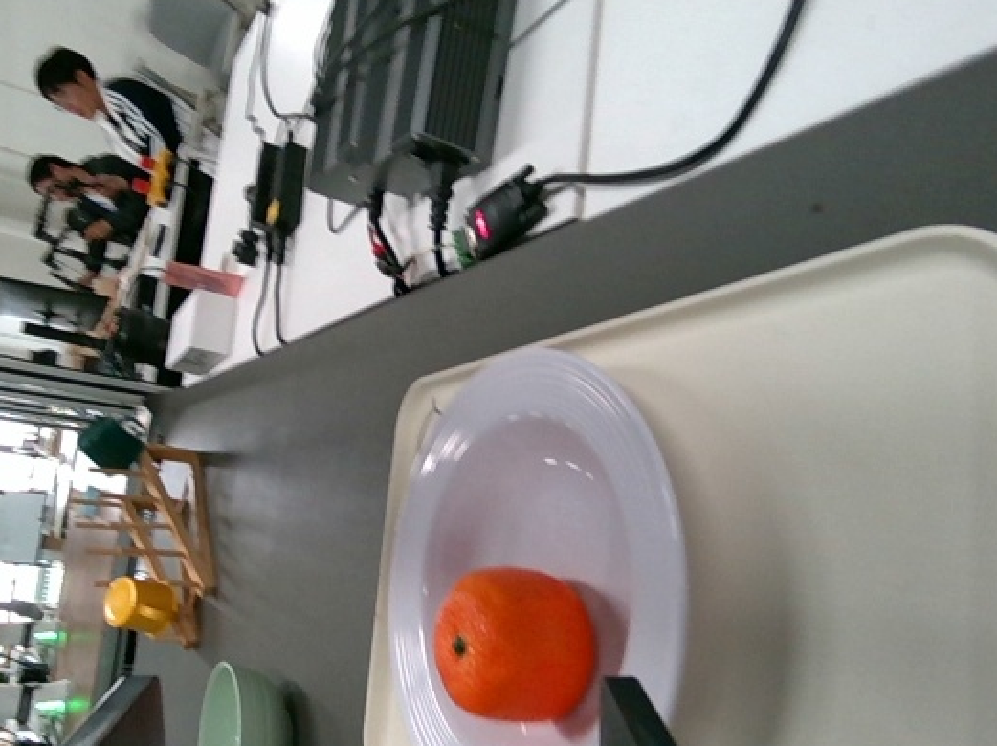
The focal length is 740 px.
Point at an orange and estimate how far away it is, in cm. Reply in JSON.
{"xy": [513, 628], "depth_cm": 30.7}
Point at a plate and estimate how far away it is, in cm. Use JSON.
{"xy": [538, 471], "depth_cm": 39.0}
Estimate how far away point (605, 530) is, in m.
0.338
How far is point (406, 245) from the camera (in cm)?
60.3
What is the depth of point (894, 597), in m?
0.223
